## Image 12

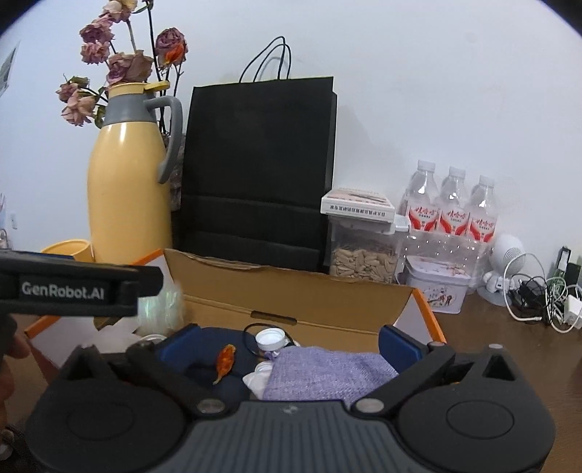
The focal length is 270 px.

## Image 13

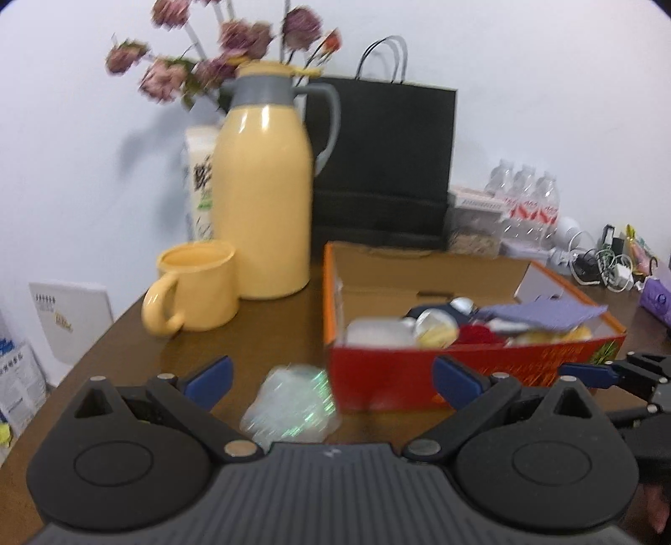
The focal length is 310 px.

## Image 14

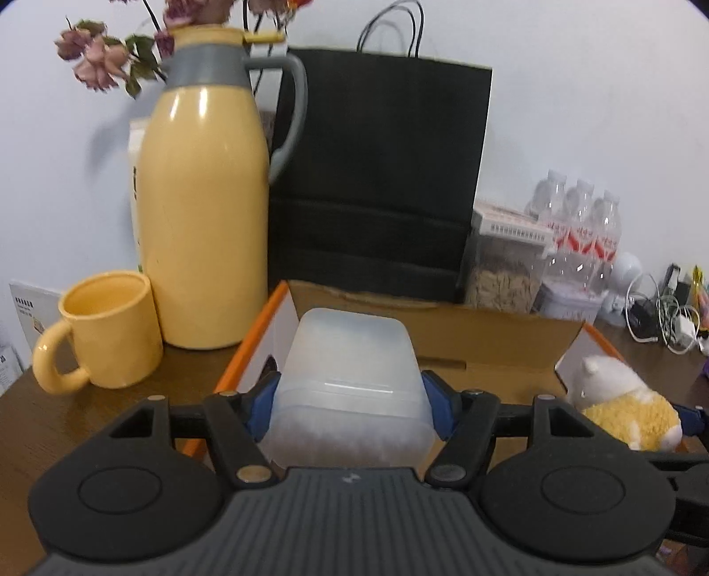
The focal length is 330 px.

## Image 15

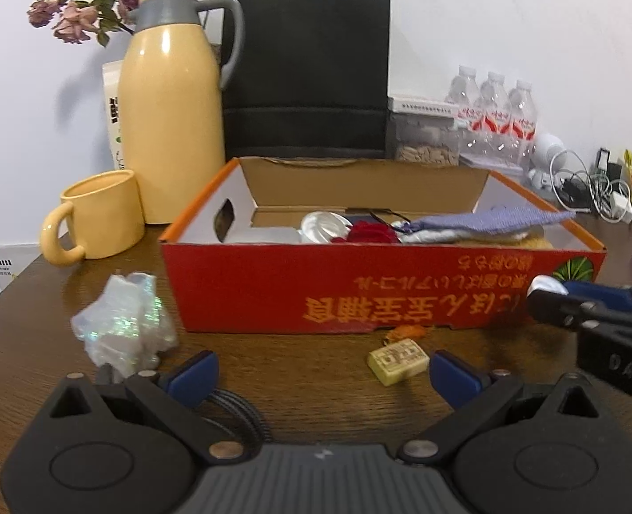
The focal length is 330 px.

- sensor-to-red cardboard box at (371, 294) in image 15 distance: 19.9 cm
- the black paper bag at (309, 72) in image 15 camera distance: 43.6 cm
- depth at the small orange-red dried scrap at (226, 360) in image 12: 20.8 cm
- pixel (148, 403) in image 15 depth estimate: 7.2 cm
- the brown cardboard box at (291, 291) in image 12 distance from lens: 31.6 cm
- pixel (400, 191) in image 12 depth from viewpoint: 46.1 cm
